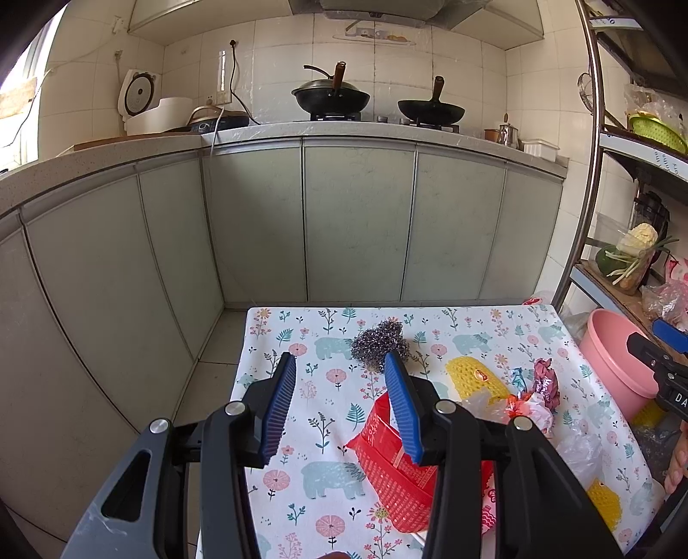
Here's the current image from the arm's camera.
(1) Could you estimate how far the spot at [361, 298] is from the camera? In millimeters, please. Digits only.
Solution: 1135
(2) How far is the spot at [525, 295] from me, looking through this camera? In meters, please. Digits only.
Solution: 1.171
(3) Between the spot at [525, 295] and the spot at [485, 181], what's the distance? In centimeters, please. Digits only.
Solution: 68.6
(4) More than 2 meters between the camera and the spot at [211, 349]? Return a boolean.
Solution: false
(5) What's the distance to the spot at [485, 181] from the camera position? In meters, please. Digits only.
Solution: 0.864
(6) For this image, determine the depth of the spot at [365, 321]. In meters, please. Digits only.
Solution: 0.364
